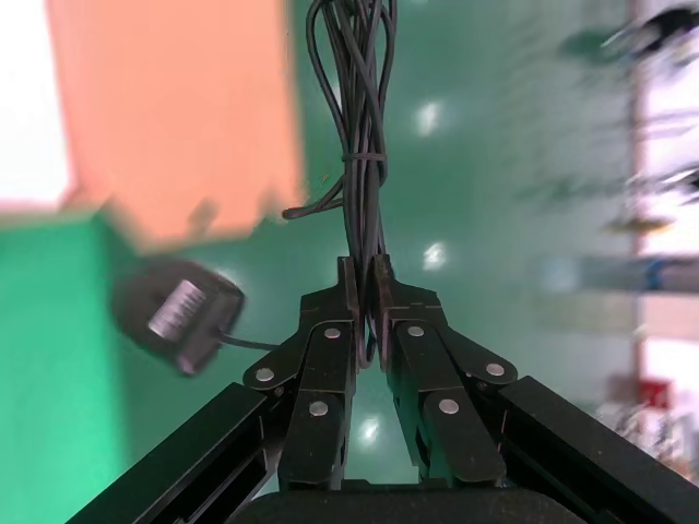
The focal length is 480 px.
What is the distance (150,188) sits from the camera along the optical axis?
1.447ft

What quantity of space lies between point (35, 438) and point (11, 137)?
0.251 metres

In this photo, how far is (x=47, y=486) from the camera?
39.6cm

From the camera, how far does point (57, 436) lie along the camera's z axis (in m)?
0.403

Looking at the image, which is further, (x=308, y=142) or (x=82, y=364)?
(x=308, y=142)

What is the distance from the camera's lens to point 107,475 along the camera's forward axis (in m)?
0.438

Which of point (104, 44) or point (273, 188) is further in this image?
point (273, 188)

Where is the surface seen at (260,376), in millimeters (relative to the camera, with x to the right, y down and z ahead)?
(-20, 25, 104)

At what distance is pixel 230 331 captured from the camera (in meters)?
0.544

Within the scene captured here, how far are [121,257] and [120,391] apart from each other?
0.424ft

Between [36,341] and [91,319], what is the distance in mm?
48

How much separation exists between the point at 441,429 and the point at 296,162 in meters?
0.523

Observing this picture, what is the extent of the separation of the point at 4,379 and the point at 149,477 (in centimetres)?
39.1

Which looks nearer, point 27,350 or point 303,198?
point 27,350

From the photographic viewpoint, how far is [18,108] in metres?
0.378

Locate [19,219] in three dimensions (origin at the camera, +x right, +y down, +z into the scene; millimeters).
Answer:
(-272, -35, 381)

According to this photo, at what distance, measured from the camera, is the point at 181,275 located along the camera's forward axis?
0.498 metres

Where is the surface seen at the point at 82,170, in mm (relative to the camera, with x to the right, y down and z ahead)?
(-237, -81, 413)

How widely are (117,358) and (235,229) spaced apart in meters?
0.174

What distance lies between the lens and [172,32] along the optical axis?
1.446 feet

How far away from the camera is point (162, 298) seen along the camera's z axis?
47.9cm
